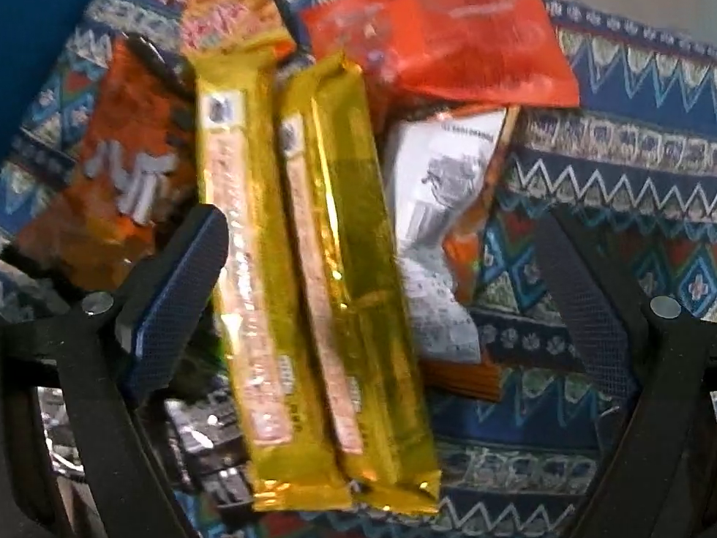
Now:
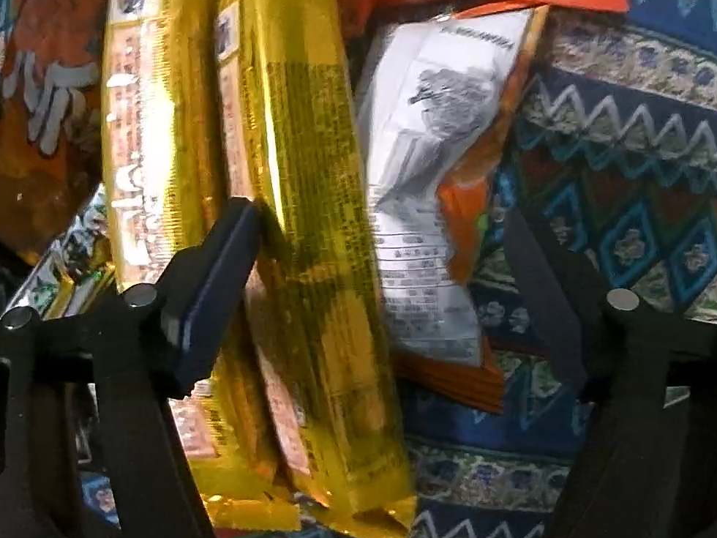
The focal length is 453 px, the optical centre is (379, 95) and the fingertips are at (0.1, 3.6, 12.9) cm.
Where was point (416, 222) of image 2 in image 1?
[430, 264]
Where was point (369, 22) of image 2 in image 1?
[385, 120]
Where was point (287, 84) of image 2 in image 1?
[341, 175]
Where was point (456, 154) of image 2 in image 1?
[455, 217]
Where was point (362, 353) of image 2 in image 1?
[398, 356]
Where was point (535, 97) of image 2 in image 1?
[512, 171]
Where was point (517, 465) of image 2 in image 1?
[517, 455]
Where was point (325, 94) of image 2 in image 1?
[366, 180]
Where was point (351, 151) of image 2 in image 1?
[385, 217]
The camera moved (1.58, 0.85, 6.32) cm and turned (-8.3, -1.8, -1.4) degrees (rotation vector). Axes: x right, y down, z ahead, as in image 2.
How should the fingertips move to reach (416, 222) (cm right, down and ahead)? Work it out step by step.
Match in image 1: (430, 264)
Lens distortion: too large to triangulate
Depth ≈ 13.2 cm
Right of the camera = (x - centre x) × depth / focal length = (416 - 379) × 13.2 / 453 = 1.1 cm
Down from the camera = (y - centre y) × depth / focal length = (222 - 95) × 13.2 / 453 = 3.7 cm
Offset = (right, down, depth) - fingertips = (1.1, 3.7, 13.2) - (0.1, 3.6, 12.9) = (1.0, 0.1, 0.3) cm
Between the fingers? yes
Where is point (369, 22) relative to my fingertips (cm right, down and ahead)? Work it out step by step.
Match in image 1: (385, 120)
Lens distortion: small
Corrected for the turn = (385, 120) rotated by (8.3, 1.8, 1.4) degrees = (399, 55)
Disparity in y = 55 - 22 = 33 px
Pixels from centre = 55 - 95 = -40 px
Depth = (focal length × move down - pixels from centre × move ahead) / disparity = (453 × 0.85 - (-40) × 6.32) / 33 = (385.05 - (-252.8)) / 33 = 637.85 / 33 = 19.3 cm
Right of the camera = (x - centre x) × depth / focal length = (369 - 379) × 19.3 / 453 = -0.4 cm
Down from the camera = (y - centre y) × depth / focal length = (22 - 95) × 19.3 / 453 = -3.1 cm
Offset = (right, down, depth) - fingertips = (-0.4, -3.1, 19.3) - (0.1, 3.6, 12.9) = (-0.5, -6.7, 6.4) cm
Between the fingers? no
